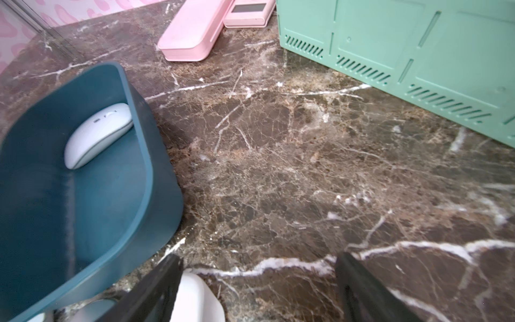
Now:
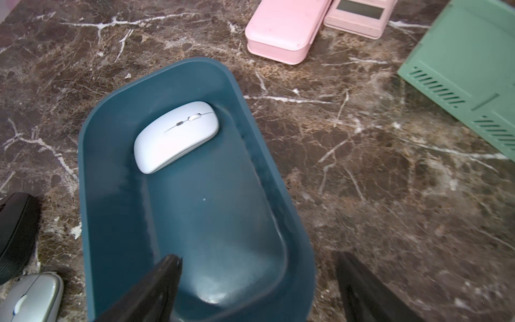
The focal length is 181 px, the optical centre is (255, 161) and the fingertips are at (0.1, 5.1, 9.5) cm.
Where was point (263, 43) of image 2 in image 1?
[171, 49]
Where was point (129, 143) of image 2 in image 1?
[59, 147]
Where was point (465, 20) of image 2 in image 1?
out of view
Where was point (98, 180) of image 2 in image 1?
[18, 183]
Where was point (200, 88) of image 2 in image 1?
[115, 90]
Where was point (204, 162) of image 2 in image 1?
[122, 150]
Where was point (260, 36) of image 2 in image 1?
[167, 44]
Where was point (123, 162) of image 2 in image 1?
[52, 162]
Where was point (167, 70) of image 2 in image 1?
[77, 78]
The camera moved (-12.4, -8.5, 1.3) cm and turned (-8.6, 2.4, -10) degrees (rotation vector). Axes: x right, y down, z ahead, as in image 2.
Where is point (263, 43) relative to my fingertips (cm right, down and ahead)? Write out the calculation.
Match in image 1: (171, 49)
Lens distortion: small
With the camera's turn undone = (171, 49) rotated by (8.6, -2.4, 10) degrees = (177, -12)
Shift in x = 177 - 263 = -86 px
Pixels from centre = 177 - 255 = -78 px
Depth = (focal length · move right - pixels from centre · move ahead) / shift = (181 · (-12.4) - (-78) · 1.3) / (-86) = (-2244.4 - (-101.4)) / (-86) = -2143 / (-86) = 24.9 cm
Right of the camera ≈ 1.2 cm
Down from the camera ≈ -15.2 cm
From the fingertips = (right, down, depth) - fingertips = (1.2, -15.2, 24.9) - (0.1, 5.1, 9.5) = (1.1, -20.3, 15.4) cm
Is that point where the fingertips would close? no
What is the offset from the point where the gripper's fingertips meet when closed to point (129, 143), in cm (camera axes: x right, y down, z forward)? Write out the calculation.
Match in image 1: (59, 147)
Lens distortion: small
With the camera's turn undone = (59, 147) rotated by (8.6, -2.4, 10) degrees = (42, 80)
Shift in x = 42 - 129 = -87 px
Pixels from centre = 42 - 255 = -213 px
Depth = (focal length · move right - pixels from centre · move ahead) / shift = (181 · (-12.4) - (-213) · 1.3) / (-87) = (-2244.4 - (-276.9)) / (-87) = -1967.5 / (-87) = 22.6 cm
Right of the camera = (x - centre x) · depth / focal length = (129 - 255) · 22.6 / 181 = -15.7 cm
Down from the camera = (y - centre y) · depth / focal length = (143 - 161) · 22.6 / 181 = -2.2 cm
From the fingertips = (right, down, depth) - fingertips = (-15.7, -2.2, 22.6) - (0.1, 5.1, 9.5) = (-15.8, -7.3, 13.1) cm
Is that point where the fingertips would close? no
